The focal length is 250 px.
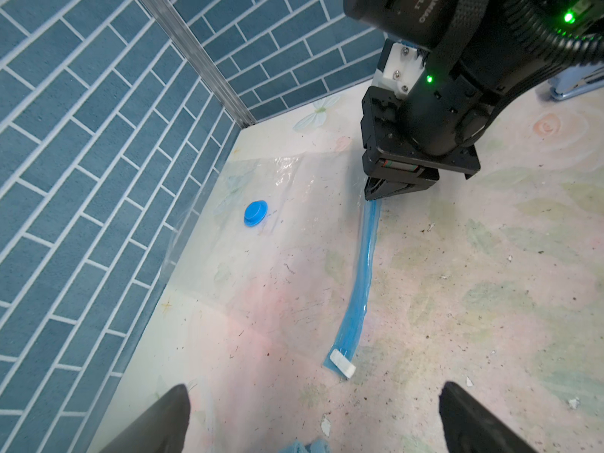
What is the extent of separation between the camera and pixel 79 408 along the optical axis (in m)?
0.41

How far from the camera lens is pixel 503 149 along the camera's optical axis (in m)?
0.28

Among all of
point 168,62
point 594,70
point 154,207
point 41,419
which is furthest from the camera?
point 168,62

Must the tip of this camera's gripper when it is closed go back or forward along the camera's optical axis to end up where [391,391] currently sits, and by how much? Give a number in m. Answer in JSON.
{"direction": "forward", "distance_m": 0.128}

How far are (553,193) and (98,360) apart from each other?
66.6 cm

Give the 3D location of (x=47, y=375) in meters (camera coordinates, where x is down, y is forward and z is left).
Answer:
(0.208, 0.383, 0.378)

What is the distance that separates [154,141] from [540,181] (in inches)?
24.88

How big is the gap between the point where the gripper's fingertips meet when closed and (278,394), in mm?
220

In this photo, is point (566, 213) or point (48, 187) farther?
point (48, 187)

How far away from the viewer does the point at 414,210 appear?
30.2 centimetres

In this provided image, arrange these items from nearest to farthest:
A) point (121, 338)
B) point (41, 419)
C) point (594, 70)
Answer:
point (594, 70) < point (41, 419) < point (121, 338)

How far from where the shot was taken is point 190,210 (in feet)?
1.96

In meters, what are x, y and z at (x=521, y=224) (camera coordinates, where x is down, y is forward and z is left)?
(-0.001, 0.234, -0.212)

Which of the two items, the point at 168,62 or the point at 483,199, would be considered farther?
the point at 168,62

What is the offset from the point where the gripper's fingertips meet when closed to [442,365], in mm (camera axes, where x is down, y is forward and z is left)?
(58, 118, -119)

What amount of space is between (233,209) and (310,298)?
0.28 meters

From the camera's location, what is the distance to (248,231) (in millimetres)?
452

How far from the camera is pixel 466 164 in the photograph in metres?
0.21

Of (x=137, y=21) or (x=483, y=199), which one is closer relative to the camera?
(x=483, y=199)

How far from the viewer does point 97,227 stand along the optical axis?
1.495 feet

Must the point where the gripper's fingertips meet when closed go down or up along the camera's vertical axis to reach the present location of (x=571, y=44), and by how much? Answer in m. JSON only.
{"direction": "up", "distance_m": 0.136}

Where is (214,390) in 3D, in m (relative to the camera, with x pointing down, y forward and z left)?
(0.198, 0.320, 0.112)

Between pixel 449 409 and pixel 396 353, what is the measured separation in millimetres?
171

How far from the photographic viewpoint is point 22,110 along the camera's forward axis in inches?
15.77

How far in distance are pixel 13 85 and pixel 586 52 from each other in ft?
2.04

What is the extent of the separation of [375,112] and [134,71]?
54.3 centimetres

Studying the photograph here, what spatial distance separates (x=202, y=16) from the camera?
57.0cm
